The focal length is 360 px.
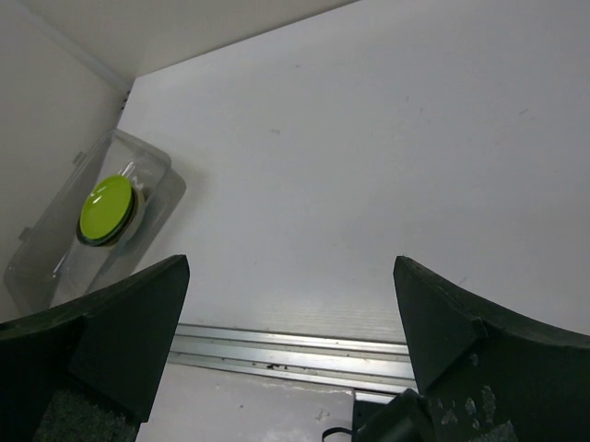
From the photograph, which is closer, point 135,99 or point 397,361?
point 397,361

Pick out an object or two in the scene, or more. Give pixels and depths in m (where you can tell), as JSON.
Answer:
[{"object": "bin", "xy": [158, 180]}, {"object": "plates", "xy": [106, 210], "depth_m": 0.771}]

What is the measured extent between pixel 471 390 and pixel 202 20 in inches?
38.90

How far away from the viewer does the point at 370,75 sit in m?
0.676

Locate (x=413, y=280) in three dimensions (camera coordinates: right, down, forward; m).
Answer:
(0.038, 0.021, 0.124)

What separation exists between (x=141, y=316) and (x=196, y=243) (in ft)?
2.011

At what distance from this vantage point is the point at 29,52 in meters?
0.887

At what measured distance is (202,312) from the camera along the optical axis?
631 mm

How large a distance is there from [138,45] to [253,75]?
383 millimetres

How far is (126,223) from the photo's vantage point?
74.7cm

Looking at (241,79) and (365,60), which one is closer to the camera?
(365,60)

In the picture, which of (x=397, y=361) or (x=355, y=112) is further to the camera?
(x=355, y=112)

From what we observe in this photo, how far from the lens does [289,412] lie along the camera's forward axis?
0.494 m

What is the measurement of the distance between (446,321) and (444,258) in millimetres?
424

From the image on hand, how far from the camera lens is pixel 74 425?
0.260ft

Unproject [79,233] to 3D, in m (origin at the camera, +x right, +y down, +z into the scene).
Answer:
(-0.488, 0.033, 0.783)

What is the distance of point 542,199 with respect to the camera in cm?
46.3

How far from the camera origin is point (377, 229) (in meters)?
0.548
